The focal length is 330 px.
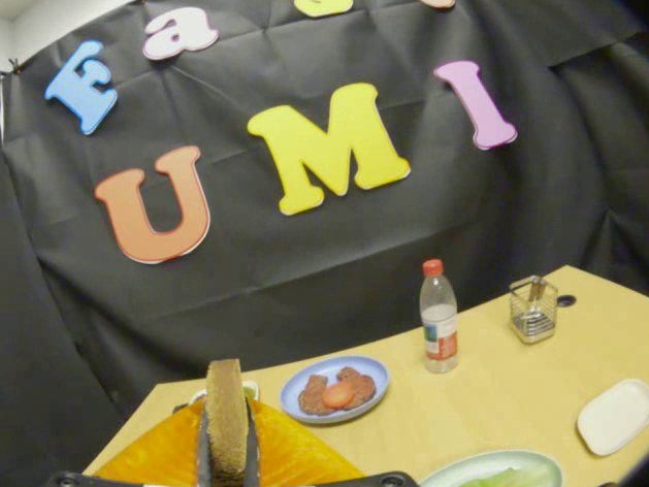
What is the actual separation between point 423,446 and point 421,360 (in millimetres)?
259

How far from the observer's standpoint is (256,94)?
2.606 feet

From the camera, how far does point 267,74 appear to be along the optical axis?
789 mm

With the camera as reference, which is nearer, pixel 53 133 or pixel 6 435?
pixel 6 435

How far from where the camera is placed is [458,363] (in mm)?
565

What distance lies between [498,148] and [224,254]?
0.88 meters

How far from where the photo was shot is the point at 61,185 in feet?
2.35

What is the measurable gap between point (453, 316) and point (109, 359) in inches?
35.90

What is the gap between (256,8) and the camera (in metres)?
0.75

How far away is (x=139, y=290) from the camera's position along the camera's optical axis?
30.75 inches

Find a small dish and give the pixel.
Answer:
(247, 386)

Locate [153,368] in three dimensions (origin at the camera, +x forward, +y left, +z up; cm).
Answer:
(81.9, 48.4, -43.1)

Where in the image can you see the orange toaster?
[293,457]

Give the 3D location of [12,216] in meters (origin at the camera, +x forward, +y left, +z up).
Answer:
(0.632, 0.869, 0.102)

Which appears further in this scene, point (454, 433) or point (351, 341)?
point (351, 341)

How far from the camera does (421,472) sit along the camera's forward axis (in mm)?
316

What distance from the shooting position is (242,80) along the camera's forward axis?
0.78 meters

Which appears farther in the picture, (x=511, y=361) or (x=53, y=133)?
(x=53, y=133)

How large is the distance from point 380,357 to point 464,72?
92.8 centimetres
